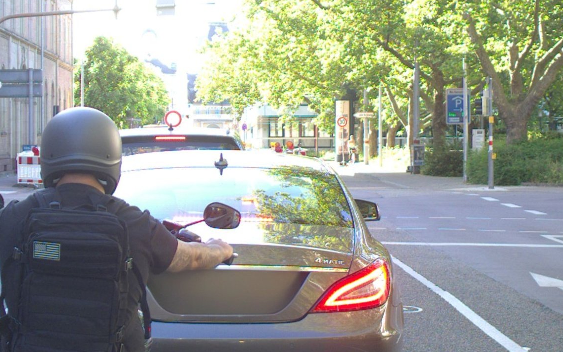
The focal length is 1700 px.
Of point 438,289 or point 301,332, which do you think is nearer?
point 301,332

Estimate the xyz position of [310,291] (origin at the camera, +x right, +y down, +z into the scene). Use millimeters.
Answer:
(139, 543, 8070)

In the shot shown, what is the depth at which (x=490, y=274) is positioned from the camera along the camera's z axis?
19.3m

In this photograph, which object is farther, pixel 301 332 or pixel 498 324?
pixel 498 324

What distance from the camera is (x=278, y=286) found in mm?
8002

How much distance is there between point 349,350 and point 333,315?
0.19 meters

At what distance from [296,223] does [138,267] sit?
11.6 ft

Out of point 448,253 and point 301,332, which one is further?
point 448,253

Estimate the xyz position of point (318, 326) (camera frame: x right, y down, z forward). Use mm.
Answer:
(172, 692, 7886)

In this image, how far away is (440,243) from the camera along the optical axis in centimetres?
2517

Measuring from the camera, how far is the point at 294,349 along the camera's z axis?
7867mm

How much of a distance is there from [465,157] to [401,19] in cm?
659

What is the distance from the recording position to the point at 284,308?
7975 mm

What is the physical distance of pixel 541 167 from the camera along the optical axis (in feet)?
180

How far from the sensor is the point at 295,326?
7.93 metres

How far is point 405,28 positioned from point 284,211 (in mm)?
61629

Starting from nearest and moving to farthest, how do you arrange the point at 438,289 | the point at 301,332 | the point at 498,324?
the point at 301,332 < the point at 498,324 < the point at 438,289

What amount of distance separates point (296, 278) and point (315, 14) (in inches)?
2742

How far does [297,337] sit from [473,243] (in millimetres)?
17201

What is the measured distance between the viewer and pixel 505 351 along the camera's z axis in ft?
40.7

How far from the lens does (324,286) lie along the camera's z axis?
8.05m

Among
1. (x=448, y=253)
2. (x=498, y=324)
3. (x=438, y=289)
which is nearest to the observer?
(x=498, y=324)

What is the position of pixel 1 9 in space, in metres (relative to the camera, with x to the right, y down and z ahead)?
(-10.56, -6.25, 63.71)
